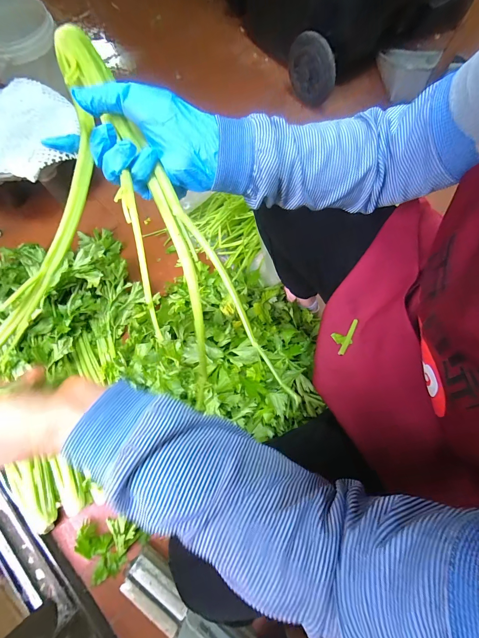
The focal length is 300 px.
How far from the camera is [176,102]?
0.858 ft

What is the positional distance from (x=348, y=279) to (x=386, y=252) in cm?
5.5

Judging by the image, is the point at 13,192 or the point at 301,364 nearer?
the point at 301,364

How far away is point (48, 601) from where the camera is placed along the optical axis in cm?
54.7

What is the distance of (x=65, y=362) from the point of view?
0.651 metres

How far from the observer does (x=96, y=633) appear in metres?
0.523

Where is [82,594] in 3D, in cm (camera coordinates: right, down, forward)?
(-29.5, 51.7, 55.6)

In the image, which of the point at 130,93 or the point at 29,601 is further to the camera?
the point at 29,601

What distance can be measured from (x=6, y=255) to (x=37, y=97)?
43.3cm

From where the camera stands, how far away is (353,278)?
1.254ft

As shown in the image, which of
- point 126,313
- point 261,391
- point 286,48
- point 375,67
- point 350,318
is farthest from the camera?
point 286,48

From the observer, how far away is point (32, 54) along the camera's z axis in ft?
2.654

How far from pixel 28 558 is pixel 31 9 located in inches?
53.95

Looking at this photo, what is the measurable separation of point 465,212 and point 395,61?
3.890 feet

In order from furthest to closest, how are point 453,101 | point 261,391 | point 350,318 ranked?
point 261,391 → point 350,318 → point 453,101

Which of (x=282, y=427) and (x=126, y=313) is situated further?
(x=126, y=313)

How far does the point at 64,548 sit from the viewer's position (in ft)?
1.944

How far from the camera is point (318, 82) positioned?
0.911 metres

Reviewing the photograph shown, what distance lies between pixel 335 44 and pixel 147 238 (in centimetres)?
83.2

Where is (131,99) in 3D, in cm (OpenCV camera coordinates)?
(-9.3, -18.8, 25.5)

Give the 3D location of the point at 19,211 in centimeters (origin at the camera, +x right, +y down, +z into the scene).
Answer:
(-64.5, -31.6, 87.2)

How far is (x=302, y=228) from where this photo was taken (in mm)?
401

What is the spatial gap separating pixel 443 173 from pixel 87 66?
405 millimetres
